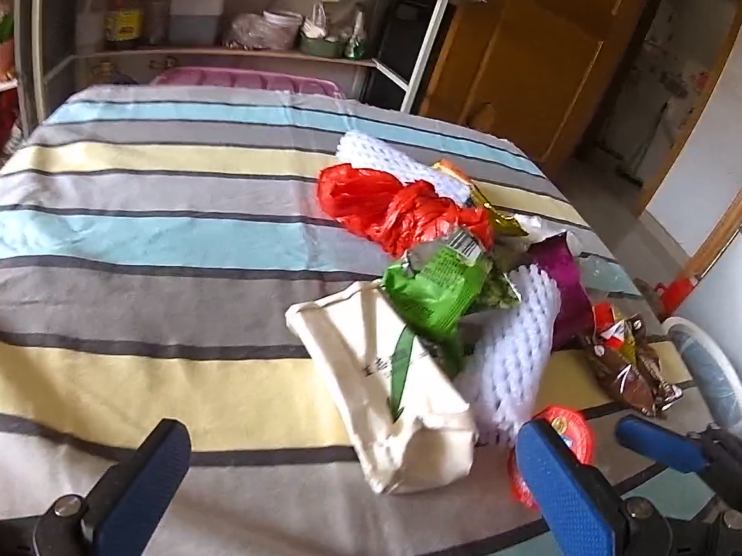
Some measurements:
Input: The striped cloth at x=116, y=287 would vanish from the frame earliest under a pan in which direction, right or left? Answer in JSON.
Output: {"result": "right"}
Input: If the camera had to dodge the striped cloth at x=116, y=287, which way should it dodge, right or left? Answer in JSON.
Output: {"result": "right"}
